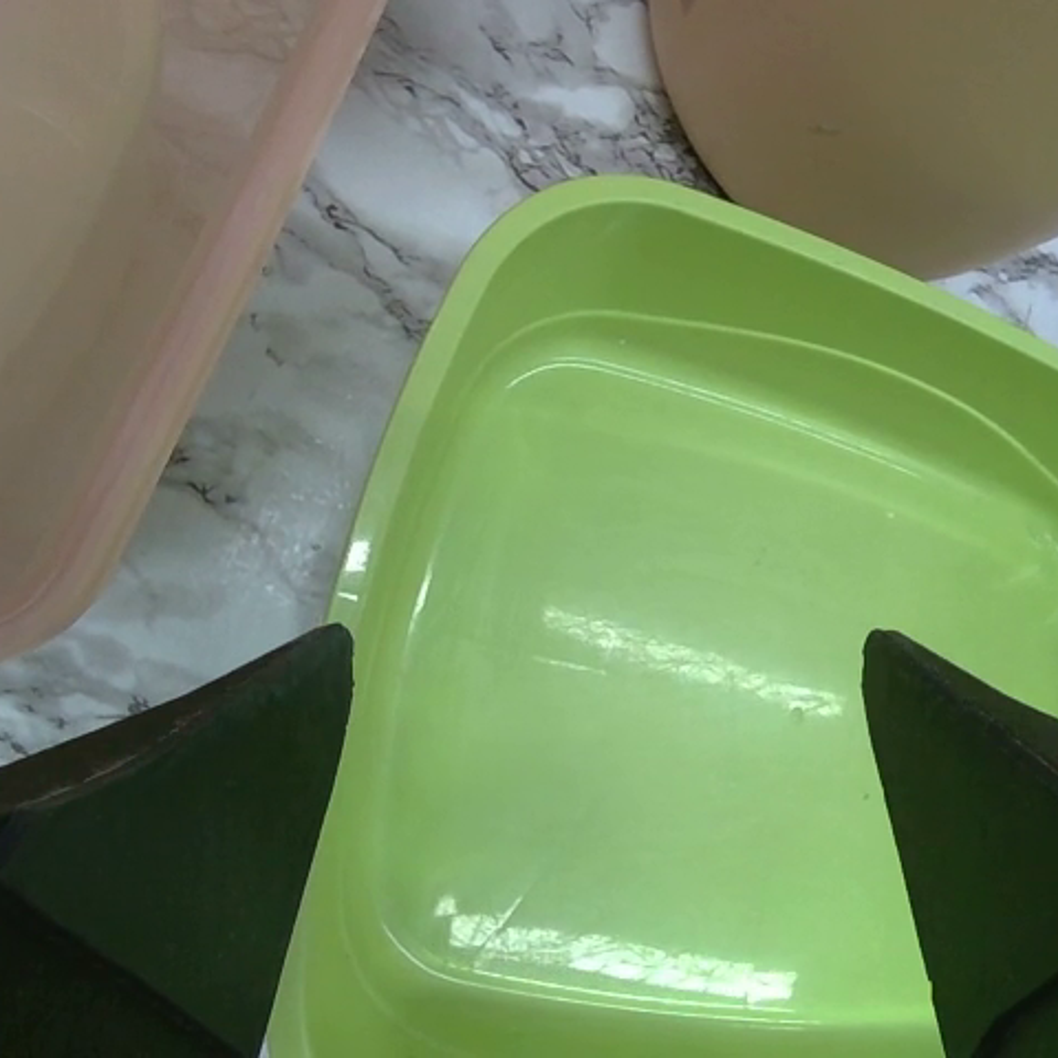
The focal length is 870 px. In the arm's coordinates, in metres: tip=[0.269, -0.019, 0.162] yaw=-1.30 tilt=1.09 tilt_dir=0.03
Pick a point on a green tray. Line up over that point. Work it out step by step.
Green tray: at (697, 446)
Spot straight below the gripper: (437, 663)
Offset right in the picture ~ 0.095 m
Offset up in the picture ~ 0.084 m
Picture right, in the arm's axes = (cos(yaw), sin(yaw)) = (cos(-1.30), sin(-1.30)) = (0.267, -0.964)
Picture up, in the arm's axes = (-sin(yaw), cos(yaw)) = (0.964, 0.267)
Move = offset right * picture right + offset up * picture up = 0.095 * (0.267, -0.964) + 0.084 * (0.964, 0.267) = (0.106, -0.069) m
Goal = tip + move = (0.269, -0.019) + (0.106, -0.069) = (0.375, -0.088) m
Distance to move = sqrt(0.106**2 + (-0.069)**2) = 0.126 m
Lined up to begin with (within 0.02 m)? 0.126 >= 0.02, so no
